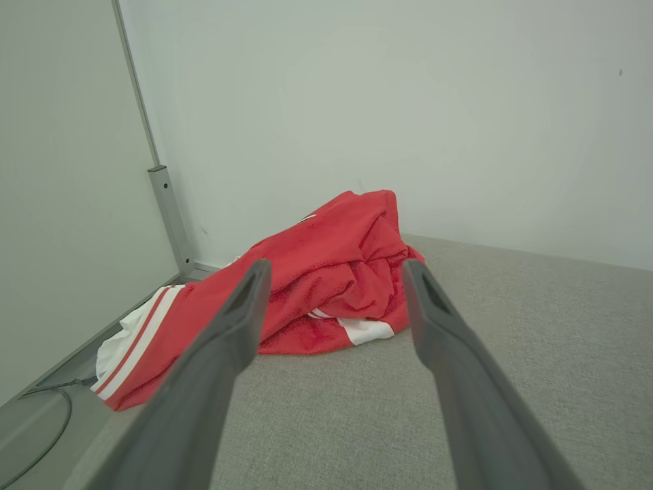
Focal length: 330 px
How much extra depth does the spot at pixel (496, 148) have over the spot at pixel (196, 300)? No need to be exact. roughly 24cm
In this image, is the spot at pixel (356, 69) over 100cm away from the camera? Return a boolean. false
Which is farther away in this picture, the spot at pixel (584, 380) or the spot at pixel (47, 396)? the spot at pixel (47, 396)
